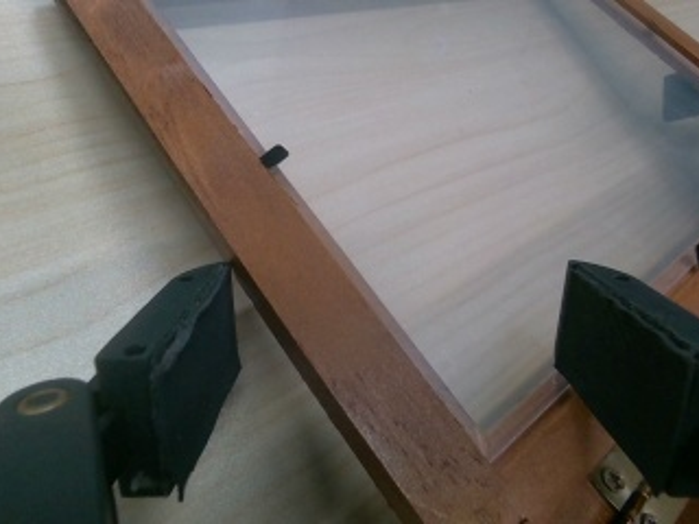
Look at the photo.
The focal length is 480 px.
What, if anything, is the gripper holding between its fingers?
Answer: Nothing appears to be held.
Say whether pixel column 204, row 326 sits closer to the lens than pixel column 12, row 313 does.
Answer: yes
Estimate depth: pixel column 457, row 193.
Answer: about 6.9in
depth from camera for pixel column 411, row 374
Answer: about 3.2in
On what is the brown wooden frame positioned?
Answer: The brown wooden frame is on a pale surface with a wood-grain pattern.
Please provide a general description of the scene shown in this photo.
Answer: A brown wooden frame with a clear, transparent panel rests on a pale surface with a wood-grain pattern. Two dark gripper fingers extend into the view from the lower left and the right. A small metal fitting is visible on the wood near the lower right corner.
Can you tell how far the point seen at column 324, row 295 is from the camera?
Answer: about 3.4in
